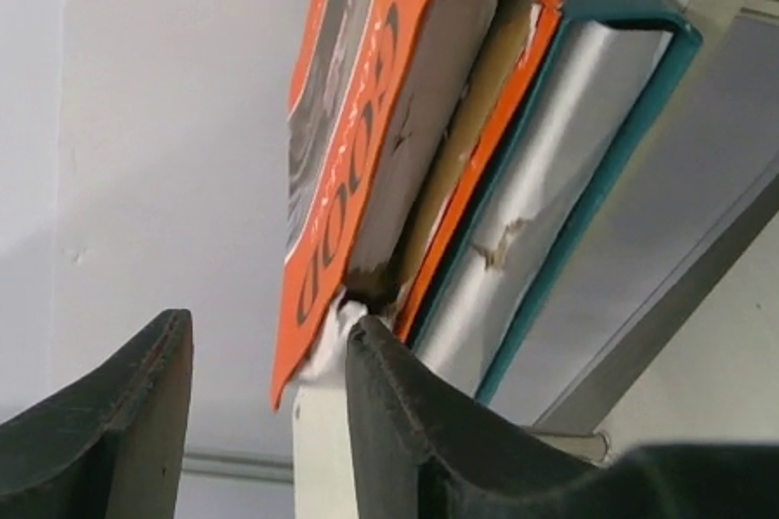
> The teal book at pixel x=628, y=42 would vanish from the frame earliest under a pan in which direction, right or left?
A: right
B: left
B
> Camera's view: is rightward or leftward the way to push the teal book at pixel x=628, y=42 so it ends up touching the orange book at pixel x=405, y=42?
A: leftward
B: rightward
A
